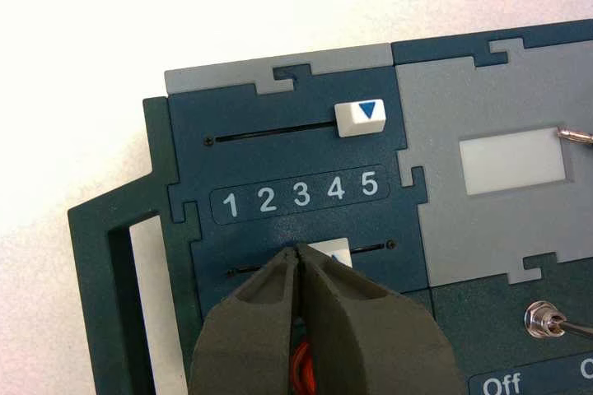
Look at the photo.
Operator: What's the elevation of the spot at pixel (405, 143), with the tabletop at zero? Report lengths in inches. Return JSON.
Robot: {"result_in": 3.4}
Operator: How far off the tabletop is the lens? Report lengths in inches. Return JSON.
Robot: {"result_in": 9.3}
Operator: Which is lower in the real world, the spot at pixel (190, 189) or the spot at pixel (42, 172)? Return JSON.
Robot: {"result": "spot at pixel (42, 172)"}
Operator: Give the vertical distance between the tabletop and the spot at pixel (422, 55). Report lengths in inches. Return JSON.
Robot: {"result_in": 3.4}
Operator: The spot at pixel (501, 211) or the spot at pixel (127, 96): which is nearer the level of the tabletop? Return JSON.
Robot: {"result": "spot at pixel (127, 96)"}
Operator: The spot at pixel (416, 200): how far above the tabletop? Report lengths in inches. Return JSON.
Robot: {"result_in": 3.4}
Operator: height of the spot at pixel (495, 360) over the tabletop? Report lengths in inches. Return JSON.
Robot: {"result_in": 3.4}
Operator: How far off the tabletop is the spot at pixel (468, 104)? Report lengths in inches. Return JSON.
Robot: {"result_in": 3.4}
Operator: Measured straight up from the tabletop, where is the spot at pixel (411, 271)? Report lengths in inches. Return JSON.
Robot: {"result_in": 3.4}
